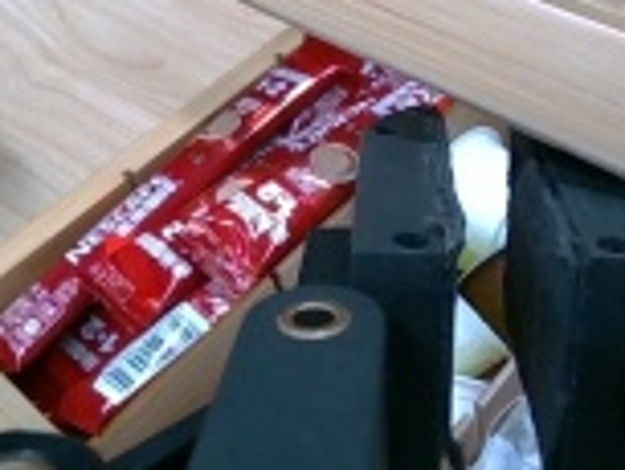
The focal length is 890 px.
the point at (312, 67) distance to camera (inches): 12
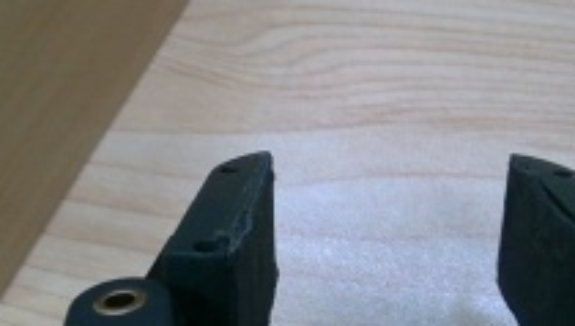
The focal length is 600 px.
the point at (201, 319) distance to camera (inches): 3
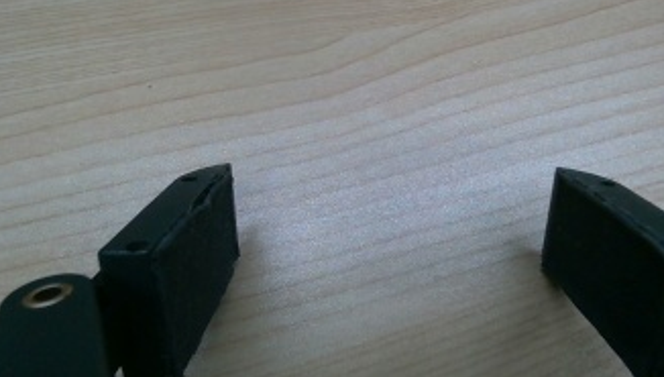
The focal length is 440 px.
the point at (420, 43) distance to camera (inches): 5
